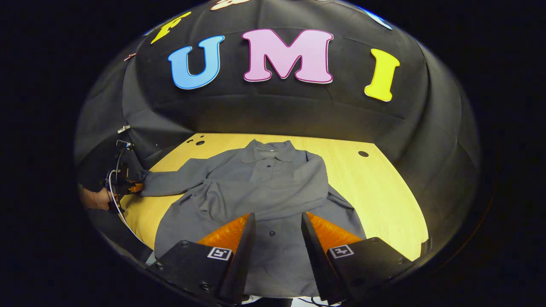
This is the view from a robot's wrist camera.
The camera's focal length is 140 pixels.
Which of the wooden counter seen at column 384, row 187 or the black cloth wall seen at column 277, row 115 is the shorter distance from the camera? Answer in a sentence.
The wooden counter is closer to the camera.
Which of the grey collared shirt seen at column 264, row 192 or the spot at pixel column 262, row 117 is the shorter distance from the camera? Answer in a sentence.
The grey collared shirt seen at column 264, row 192 is closer to the camera.
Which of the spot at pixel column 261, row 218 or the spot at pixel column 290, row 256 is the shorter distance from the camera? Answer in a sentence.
The spot at pixel column 290, row 256 is closer to the camera.
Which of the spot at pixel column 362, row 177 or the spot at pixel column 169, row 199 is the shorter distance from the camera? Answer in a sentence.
The spot at pixel column 169, row 199 is closer to the camera.
